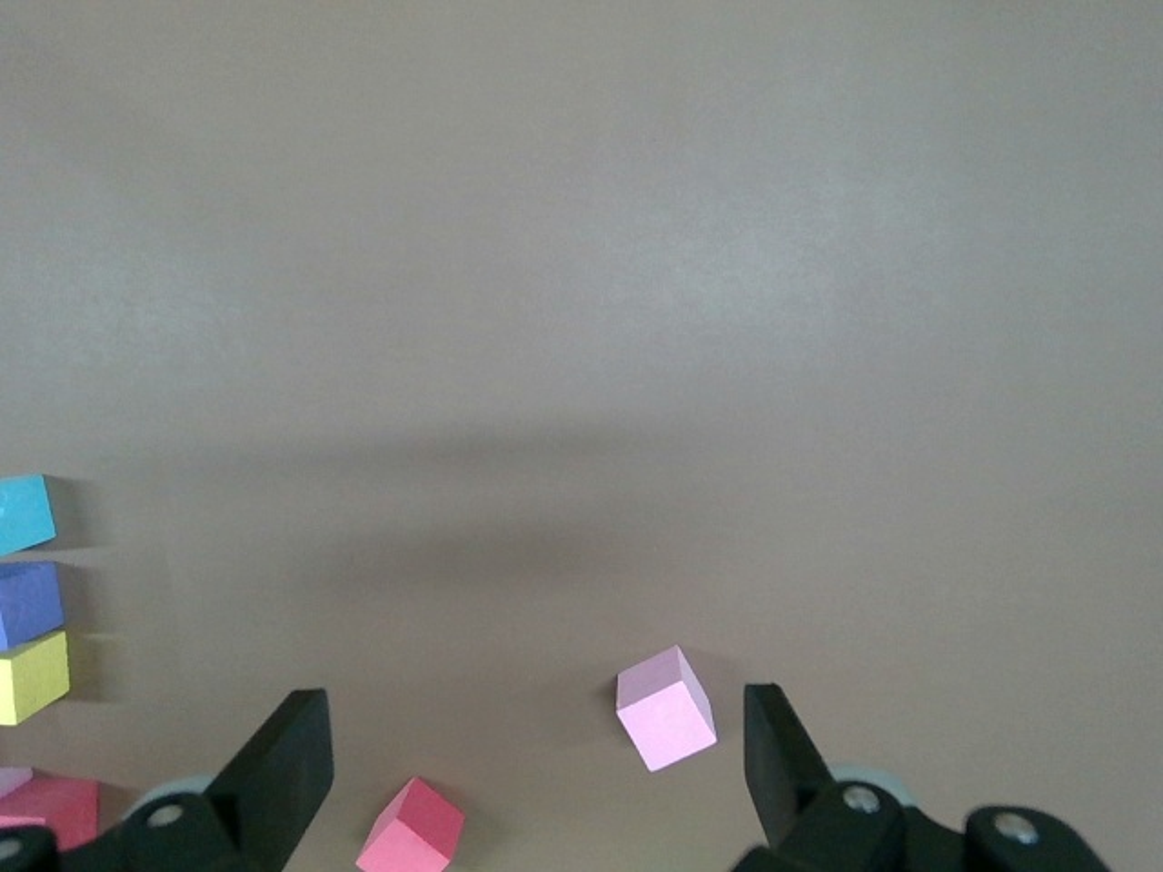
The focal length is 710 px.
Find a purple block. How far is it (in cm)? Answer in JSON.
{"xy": [29, 591], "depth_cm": 60.4}
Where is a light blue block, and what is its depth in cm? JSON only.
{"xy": [26, 513], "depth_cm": 59.9}
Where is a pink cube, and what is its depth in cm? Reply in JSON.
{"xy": [664, 707], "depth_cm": 55.2}
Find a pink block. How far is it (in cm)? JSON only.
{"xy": [413, 836], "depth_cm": 58.8}
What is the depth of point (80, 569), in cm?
63.4
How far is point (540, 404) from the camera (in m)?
0.59
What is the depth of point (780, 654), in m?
0.60
